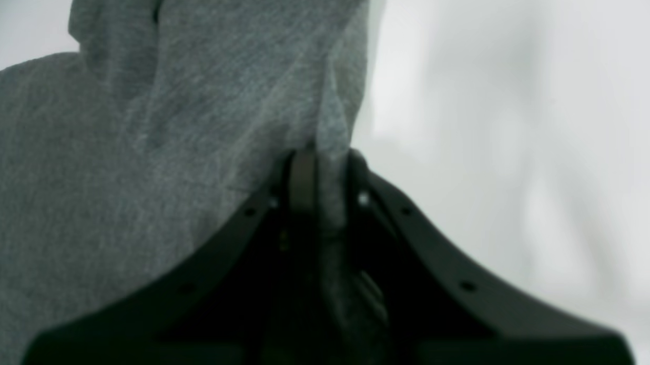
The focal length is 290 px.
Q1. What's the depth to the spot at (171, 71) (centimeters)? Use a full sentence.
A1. In this image, the depth of the spot at (171, 71) is roughly 14.6 centimeters.

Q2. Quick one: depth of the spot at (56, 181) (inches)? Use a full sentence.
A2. The depth of the spot at (56, 181) is 5.9 inches.

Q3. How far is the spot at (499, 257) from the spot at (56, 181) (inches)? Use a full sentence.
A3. The real-world distance between the spot at (499, 257) and the spot at (56, 181) is approximately 8.7 inches.

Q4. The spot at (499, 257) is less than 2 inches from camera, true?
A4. No

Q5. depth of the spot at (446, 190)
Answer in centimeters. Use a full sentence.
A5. The z-distance from the camera to the spot at (446, 190) is 13.9 centimeters.

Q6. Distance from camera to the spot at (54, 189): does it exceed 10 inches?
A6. No

